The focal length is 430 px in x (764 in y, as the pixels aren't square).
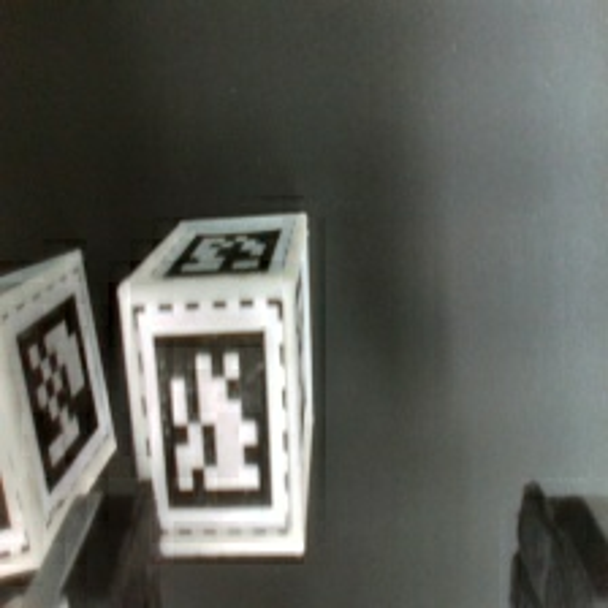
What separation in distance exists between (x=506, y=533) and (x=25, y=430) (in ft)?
0.365

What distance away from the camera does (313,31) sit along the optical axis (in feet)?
0.317

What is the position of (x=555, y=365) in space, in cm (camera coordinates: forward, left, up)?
(10.4, -5.9, -0.9)

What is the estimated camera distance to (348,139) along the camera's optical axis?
0.100m

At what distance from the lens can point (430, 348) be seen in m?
0.105

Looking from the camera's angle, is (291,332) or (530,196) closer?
(291,332)

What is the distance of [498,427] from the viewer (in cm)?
10.7

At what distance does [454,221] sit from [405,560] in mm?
51

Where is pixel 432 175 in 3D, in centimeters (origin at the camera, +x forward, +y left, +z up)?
(9.9, -2.9, 1.6)

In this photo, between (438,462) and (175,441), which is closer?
(175,441)

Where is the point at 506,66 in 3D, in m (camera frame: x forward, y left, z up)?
(0.095, -0.044, 0.029)

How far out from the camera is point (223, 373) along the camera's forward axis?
0.247 ft

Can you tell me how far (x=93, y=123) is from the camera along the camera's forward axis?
103 mm

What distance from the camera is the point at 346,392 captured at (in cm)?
10.8

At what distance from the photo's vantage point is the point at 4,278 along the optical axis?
10.3cm

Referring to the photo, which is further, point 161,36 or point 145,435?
point 161,36

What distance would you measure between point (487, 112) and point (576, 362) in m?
0.041

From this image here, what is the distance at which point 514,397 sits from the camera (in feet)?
0.346

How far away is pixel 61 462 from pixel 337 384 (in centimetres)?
6.3

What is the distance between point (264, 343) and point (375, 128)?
1.70 inches

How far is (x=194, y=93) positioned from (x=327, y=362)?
4.8 centimetres
